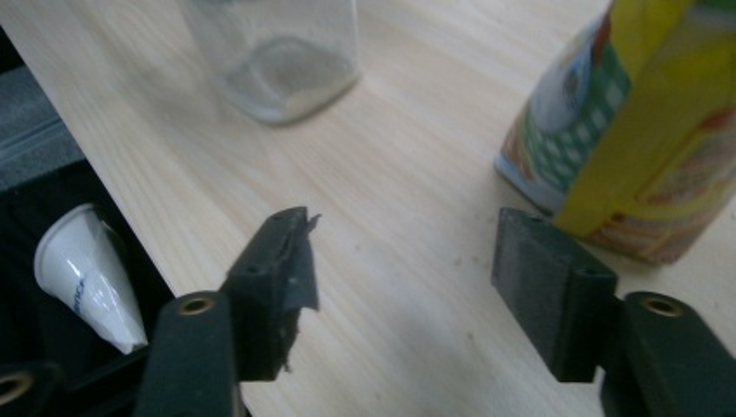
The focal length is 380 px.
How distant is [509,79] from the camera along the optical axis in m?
0.213

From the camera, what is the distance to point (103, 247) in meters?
0.242

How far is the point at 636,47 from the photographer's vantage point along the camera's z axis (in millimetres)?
73

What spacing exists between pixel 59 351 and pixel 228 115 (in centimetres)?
17.6

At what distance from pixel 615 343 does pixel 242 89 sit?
194 millimetres

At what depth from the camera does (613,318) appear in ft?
0.218

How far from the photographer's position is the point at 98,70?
0.800ft

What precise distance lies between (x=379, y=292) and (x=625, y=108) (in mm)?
100

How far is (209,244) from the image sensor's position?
16.4 cm

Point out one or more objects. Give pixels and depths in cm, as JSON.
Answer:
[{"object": "white paper cone", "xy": [85, 278], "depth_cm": 23.1}, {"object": "pouch", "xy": [641, 131], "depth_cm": 8.5}]

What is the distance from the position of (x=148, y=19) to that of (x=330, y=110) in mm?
179

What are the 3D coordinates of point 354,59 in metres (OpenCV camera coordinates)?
(-0.007, -0.084, 0.213)

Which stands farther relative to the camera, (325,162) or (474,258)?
(325,162)

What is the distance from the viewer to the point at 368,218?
0.167 m

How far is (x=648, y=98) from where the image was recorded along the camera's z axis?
7.7 centimetres

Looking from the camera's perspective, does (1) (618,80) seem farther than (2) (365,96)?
No

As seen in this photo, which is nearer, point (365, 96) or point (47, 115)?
point (365, 96)

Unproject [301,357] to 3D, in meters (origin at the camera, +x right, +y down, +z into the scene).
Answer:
(-0.024, 0.053, 0.135)
